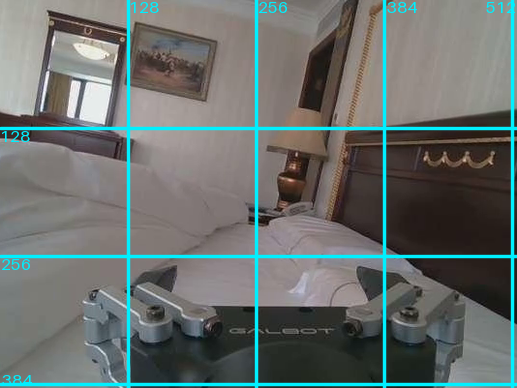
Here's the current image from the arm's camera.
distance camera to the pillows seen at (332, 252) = 4.2 feet
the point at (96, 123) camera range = 11.6 feet
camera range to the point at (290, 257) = 4.8 feet
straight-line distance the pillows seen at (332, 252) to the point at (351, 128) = 4.1 feet
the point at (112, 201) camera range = 2.7 feet
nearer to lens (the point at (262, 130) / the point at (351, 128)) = the point at (351, 128)
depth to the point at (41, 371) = 1.7 feet
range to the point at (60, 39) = 11.2 feet
